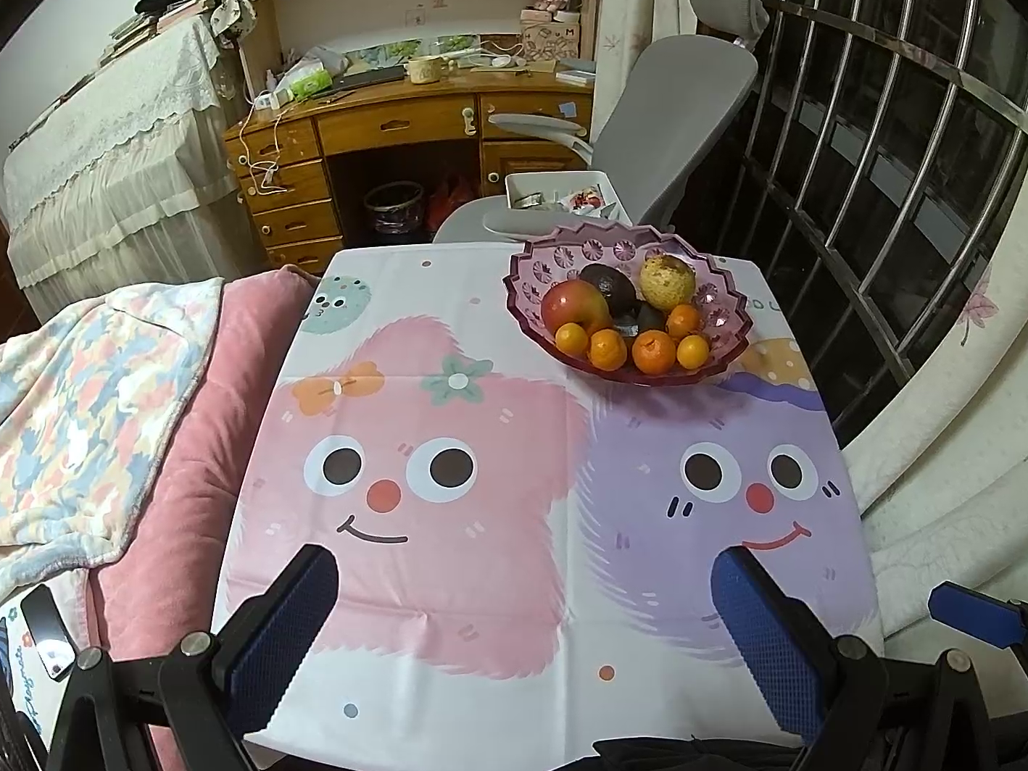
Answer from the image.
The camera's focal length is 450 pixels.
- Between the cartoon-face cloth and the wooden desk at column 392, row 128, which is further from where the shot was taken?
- The wooden desk
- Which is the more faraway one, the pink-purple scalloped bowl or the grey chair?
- The grey chair
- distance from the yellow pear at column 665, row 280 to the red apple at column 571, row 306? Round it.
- Roughly 5 in
